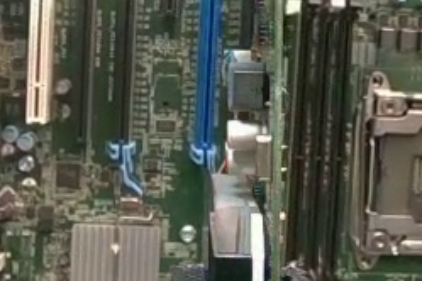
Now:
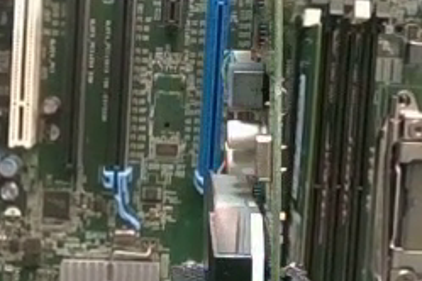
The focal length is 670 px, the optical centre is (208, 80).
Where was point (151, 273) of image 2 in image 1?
[153, 236]
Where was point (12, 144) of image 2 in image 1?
[29, 121]
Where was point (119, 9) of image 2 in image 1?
[122, 1]
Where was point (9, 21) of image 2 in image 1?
[25, 12]
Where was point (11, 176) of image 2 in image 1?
[28, 150]
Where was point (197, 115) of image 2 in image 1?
[192, 95]
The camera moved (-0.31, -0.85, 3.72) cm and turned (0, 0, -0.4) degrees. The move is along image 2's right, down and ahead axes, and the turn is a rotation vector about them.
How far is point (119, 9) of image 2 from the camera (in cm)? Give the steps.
Match in image 1: (122, 1)
Lens distortion: small
Without the rotation = (122, 1) rotated by (0, 0, 0.4) degrees = (123, 0)
Disparity in y = 0 - 9 = -9 px, too small to triangulate
Estimated depth ~ 29.2 cm
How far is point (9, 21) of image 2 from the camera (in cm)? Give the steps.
Match in image 1: (25, 12)
Lens distortion: small
Without the rotation = (25, 12) rotated by (0, 0, 0.4) degrees = (25, 11)
Disparity in x = 25 - 9 = 16 px
Pixels from centre = 25 - 208 = -183 px
Depth = (focal length * move right - pixels from centre * move ahead) / disparity = (670 * (-0.31) - (-183) * 3.72) / 16 = (-207.7 - (-680.76)) / 16 = 473.06 / 16 = 29.6 cm
